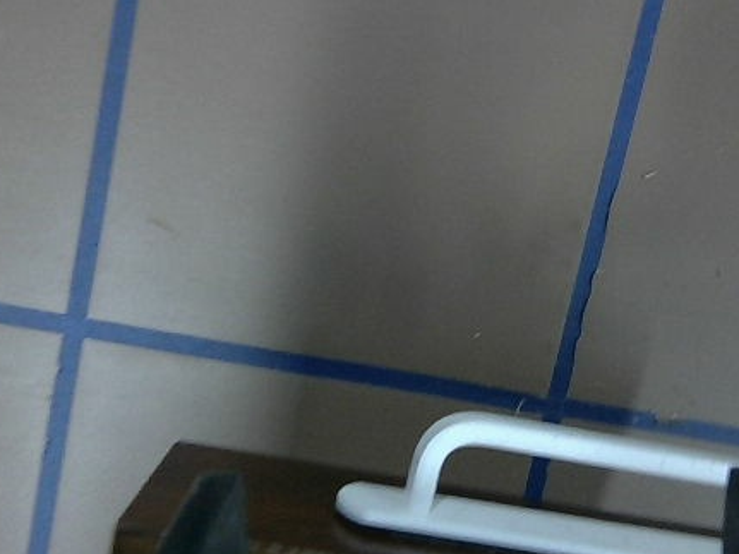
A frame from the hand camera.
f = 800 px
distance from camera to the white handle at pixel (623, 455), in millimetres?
247 millimeters
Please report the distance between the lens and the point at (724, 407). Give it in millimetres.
407 millimeters
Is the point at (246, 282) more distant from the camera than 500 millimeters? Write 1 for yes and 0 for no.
0
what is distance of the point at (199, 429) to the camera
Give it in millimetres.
401 millimeters
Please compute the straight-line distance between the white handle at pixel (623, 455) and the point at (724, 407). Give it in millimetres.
191 millimeters
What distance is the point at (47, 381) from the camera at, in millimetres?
396 millimeters
